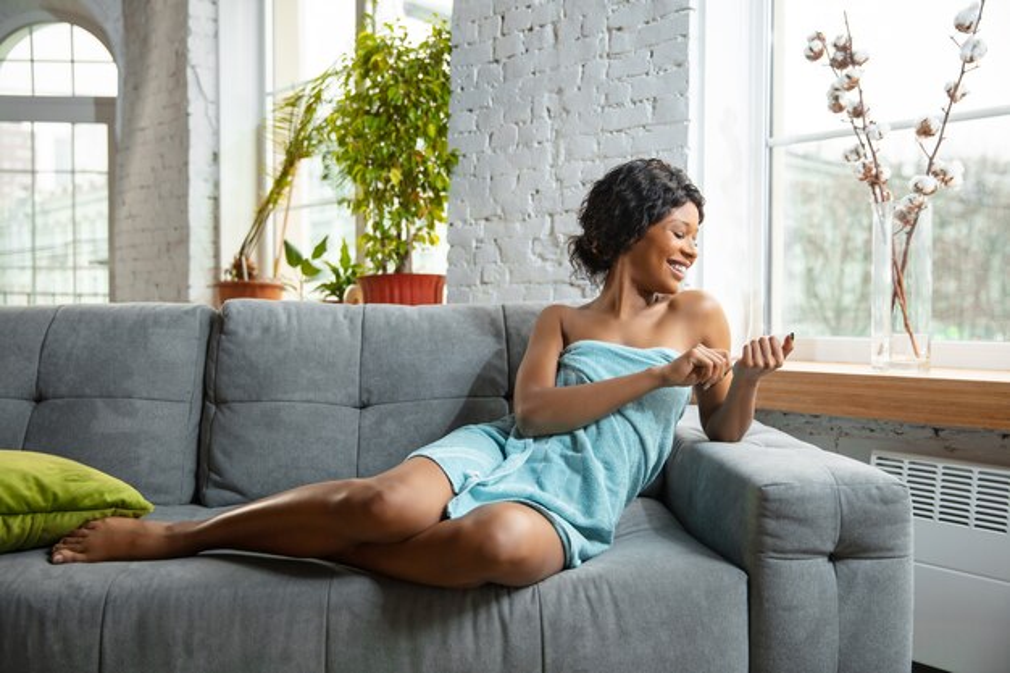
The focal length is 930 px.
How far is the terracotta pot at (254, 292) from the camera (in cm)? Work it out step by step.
Opposite edges: (214, 293), (286, 287)
Actual span ≈ 32.5 cm
Apparent span = √((286 − 214)² + (293 − 287)²) = 72 px
Distance from the camera = focal length × actual span / apparent span = 930 × 32.5 / 72 = 419.8 cm
